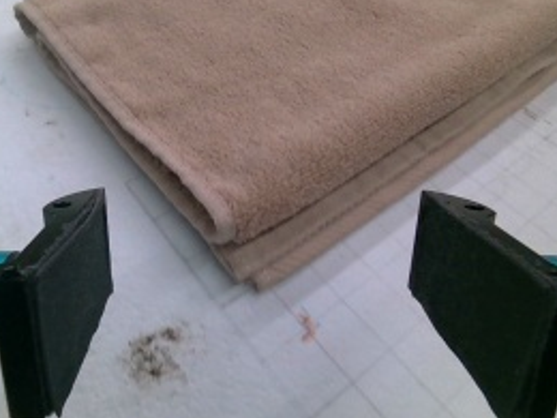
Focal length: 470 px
In this picture, how far from the camera is point (198, 198)? Answer in a sentence.

Point (198, 198) sits 16.5 cm from the camera.

From this vantage point, how far off is point (369, 140)? Answer in a sentence.

The camera sees point (369, 140) at a depth of 20.1 cm.

Is distance camera to point (515, 58) smaller than 10 cm? Reply YES or NO.

NO

checking depth order, point (116, 16) or point (253, 384) nearer the camera? Answer in a sentence.

The nearer to the camera, of point (116, 16) and point (253, 384), is point (253, 384).

depth of point (425, 97)
Answer in a sentence.

Point (425, 97) has a depth from the camera of 22.2 cm.

